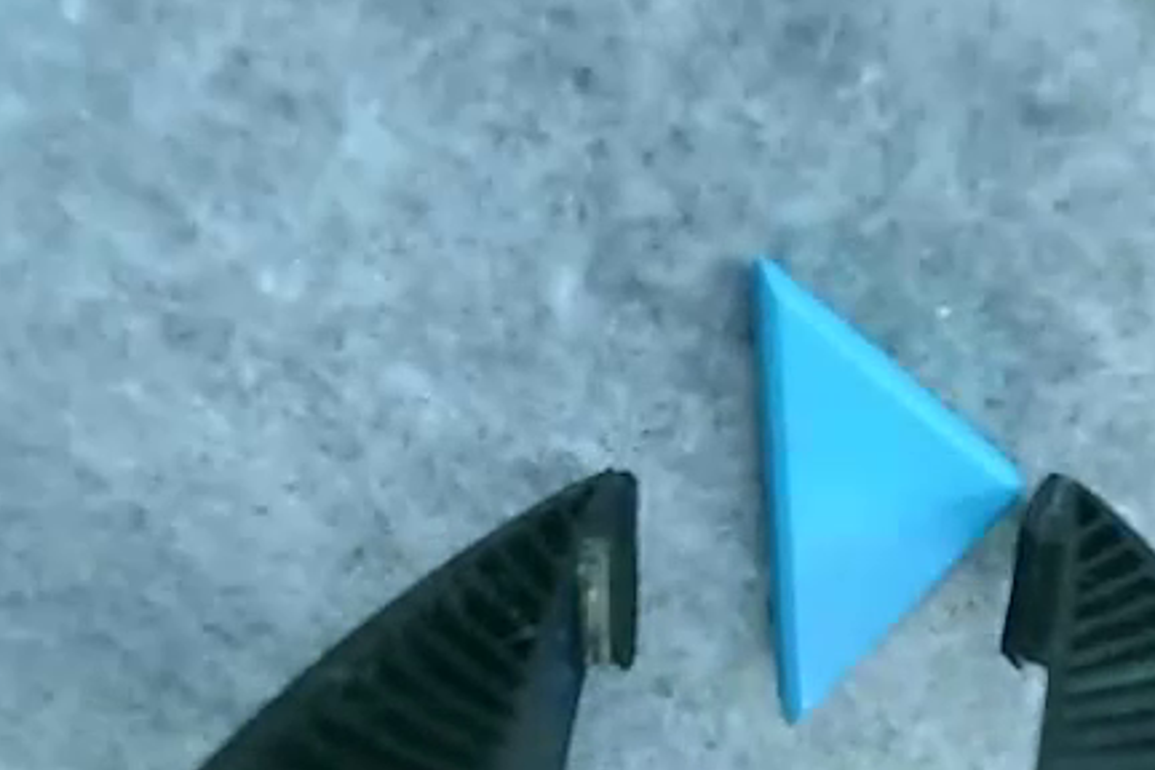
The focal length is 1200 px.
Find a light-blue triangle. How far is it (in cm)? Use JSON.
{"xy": [883, 482], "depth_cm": 11.7}
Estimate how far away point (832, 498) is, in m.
0.118
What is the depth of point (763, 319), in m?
0.115
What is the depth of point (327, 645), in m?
0.130
